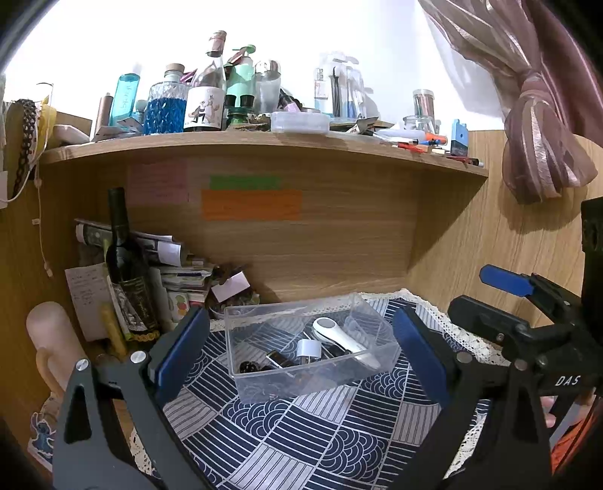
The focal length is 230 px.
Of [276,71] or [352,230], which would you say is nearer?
[276,71]

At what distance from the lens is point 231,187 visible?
0.43 m

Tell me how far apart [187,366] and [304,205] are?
1.396 feet

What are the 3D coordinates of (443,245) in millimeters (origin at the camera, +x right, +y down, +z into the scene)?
(324, 4, 457)

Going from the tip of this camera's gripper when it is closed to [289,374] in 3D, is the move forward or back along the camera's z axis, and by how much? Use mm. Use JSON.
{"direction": "forward", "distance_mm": 121}

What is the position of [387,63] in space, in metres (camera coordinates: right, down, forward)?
(0.221, -0.464, 0.428)

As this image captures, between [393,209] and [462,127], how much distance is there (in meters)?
0.26

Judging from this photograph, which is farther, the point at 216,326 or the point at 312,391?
the point at 216,326

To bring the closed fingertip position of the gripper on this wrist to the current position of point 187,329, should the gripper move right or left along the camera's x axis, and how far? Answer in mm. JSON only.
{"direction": "left", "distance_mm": 48}

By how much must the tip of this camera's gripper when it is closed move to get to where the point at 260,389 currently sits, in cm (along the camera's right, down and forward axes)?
(-5.1, 14.9, 11.8)

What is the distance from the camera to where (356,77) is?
382 mm

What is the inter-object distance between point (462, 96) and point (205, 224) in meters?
0.66

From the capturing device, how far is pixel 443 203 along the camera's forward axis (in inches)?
17.73

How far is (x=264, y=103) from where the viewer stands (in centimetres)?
30.5

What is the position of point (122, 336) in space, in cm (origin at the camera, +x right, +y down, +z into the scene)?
(-31.8, 16.4, 29.8)

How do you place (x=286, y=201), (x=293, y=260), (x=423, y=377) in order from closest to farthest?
(x=423, y=377) → (x=286, y=201) → (x=293, y=260)

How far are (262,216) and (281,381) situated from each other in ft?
1.03

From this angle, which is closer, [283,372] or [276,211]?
[283,372]

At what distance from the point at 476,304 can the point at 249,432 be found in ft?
0.92

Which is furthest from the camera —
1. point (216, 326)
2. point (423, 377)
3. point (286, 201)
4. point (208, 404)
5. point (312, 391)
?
point (286, 201)

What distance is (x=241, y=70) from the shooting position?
11.86 inches

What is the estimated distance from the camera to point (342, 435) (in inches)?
8.42

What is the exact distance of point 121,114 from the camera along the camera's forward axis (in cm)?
24.0

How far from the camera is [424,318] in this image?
457 millimetres

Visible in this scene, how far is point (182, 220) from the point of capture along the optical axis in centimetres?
42.6

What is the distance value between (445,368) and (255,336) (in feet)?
1.28

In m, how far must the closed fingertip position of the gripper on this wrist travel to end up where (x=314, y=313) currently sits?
0.33
